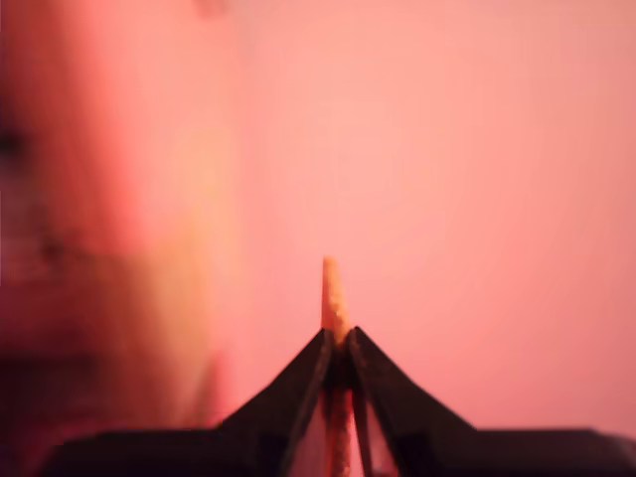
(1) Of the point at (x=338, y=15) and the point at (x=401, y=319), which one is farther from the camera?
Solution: the point at (x=401, y=319)
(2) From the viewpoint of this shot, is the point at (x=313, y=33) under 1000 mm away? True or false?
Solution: true
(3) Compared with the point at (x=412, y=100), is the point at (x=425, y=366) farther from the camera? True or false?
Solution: true
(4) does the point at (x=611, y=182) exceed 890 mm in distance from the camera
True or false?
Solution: false
